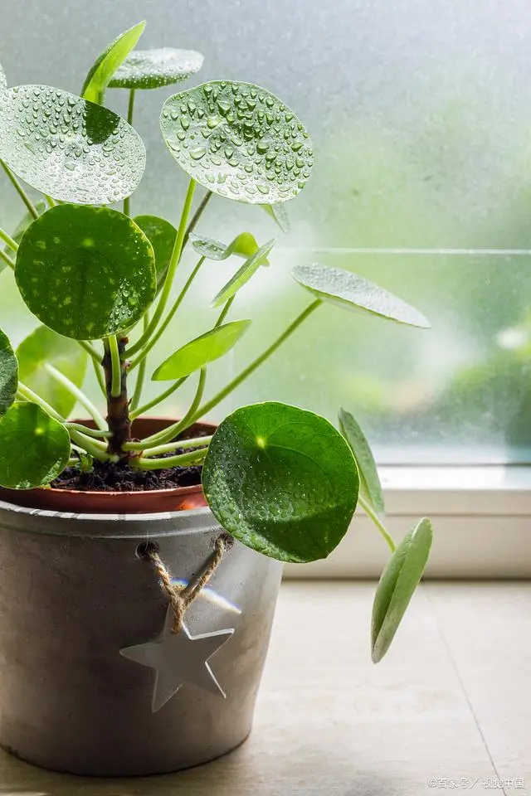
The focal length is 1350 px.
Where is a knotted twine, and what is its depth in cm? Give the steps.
Pixel: (194, 584)
Endpoints: (171, 631), (226, 533)
Apparent size = √((226 - 171)² + (631 - 533)²) = 112 px
Physical size ≈ 4.8 cm
Distance from the camera = focal length × physical size / apparent size = 1350 × 4.8 / 112 = 57.9 cm
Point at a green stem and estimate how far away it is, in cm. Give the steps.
Pixel: (170, 273)
Endpoints: (130, 356), (193, 180)
Apparent size = √((193 - 130)² + (356 - 180)²) = 187 px
Physical size ≈ 8.3 cm
Distance from the camera = focal length × physical size / apparent size = 1350 × 8.3 / 187 = 59.9 cm
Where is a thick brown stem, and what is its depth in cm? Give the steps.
Pixel: (117, 405)
Endpoints: (119, 337), (121, 459)
Apparent size = √((121 - 119)² + (459 - 337)²) = 122 px
Physical size ≈ 5.6 cm
Distance from the camera = focal length × physical size / apparent size = 1350 × 5.6 / 122 = 62.0 cm
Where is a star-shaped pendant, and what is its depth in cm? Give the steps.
Pixel: (179, 660)
Endpoints: (124, 657), (233, 632)
Apparent size = √((233 - 124)² + (657 - 632)²) = 112 px
Physical size ≈ 4.9 cm
Distance from the camera = focal length × physical size / apparent size = 1350 × 4.9 / 112 = 59.1 cm
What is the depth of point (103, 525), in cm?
56.7
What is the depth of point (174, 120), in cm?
54.2
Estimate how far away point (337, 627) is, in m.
0.766
